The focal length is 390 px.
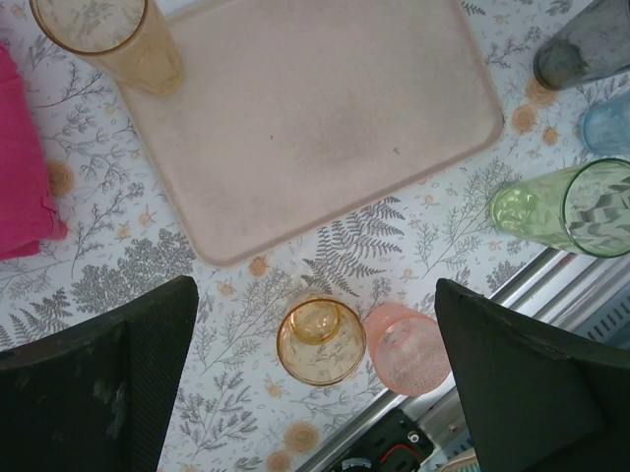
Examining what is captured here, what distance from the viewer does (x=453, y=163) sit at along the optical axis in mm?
443

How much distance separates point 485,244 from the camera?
45.5 cm

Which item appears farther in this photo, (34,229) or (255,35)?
(255,35)

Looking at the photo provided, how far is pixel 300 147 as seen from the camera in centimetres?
43.0

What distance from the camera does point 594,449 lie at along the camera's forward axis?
0.219 feet

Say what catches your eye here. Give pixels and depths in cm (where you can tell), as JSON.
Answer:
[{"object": "pink glass", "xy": [409, 349]}, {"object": "magenta cloth", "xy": [20, 167], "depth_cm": 36.6}]

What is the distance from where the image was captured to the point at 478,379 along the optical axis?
0.109 metres

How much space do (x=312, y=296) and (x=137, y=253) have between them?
20.2cm

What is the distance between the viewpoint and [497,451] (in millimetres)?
98

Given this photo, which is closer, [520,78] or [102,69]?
[102,69]

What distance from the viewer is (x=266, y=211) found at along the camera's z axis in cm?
43.2

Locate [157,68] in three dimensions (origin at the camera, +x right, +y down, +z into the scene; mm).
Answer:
(-138, -152, 344)

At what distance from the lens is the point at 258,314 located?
44.2cm

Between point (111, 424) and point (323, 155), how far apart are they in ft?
1.229

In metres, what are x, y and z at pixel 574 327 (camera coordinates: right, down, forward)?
(0.323, 0.112, 0.468)

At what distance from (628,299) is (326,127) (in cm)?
42.7

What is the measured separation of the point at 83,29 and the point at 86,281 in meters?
0.259
